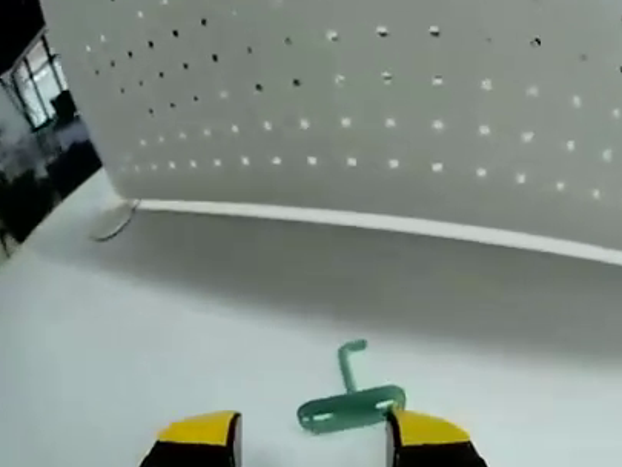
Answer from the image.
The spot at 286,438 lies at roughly 12.1 centimetres from the camera.
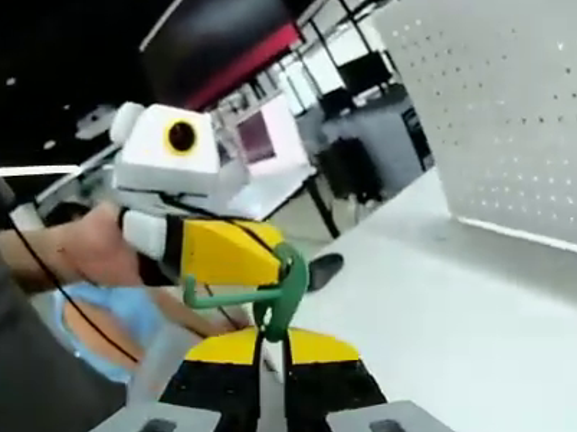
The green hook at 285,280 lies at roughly 11.6 centimetres from the camera.
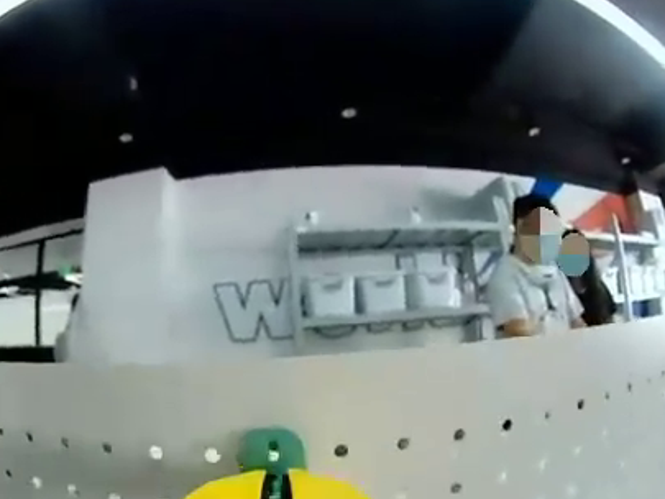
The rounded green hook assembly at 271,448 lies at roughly 10.8 centimetres from the camera.
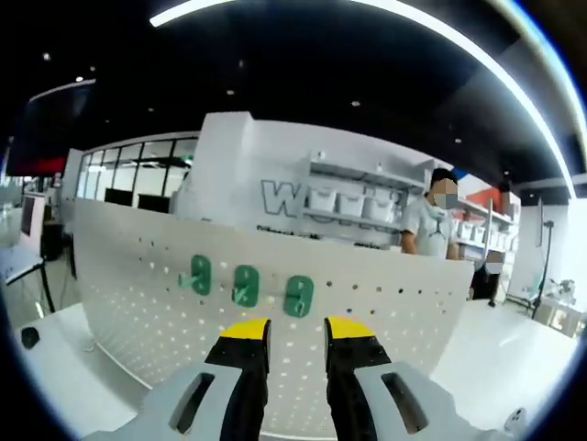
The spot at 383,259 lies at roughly 17.4 centimetres from the camera.
